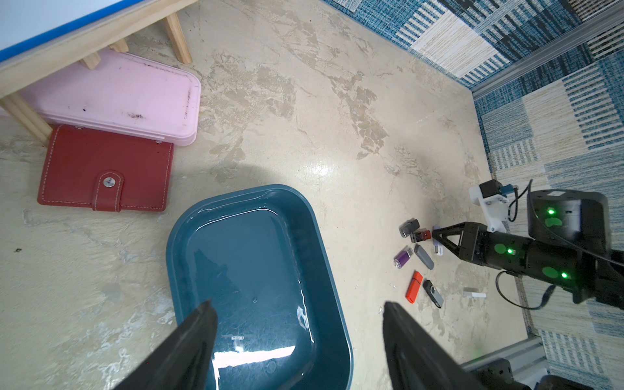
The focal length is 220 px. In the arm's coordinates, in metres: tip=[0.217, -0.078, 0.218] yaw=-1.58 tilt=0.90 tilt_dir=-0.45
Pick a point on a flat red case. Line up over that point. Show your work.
Flat red case: pixel (105, 169)
Spot straight below the gripper: (224, 283)
Error right in the image: about -0.132 m
Error up in the image: about 0.109 m
Image right, in the arm's axes = (cos(yaw), sin(yaw)) = (cos(-1.58), sin(-1.58)) = (-0.009, -1.000)
Image up, in the arm's axes = (-sin(yaw), cos(yaw)) = (1.000, -0.009)
Move = error right * image right + error up * image up = -0.132 * (-0.009, -1.000) + 0.109 * (1.000, -0.009) = (0.110, 0.131) m
Target = tip + move = (0.217, -0.078) + (0.110, 0.131) = (0.327, 0.053) m
Distance to move = sqrt(0.110^2 + 0.131^2) = 0.171 m
Lined up to begin with (within 0.02 m)? 0.171 >= 0.02, so no
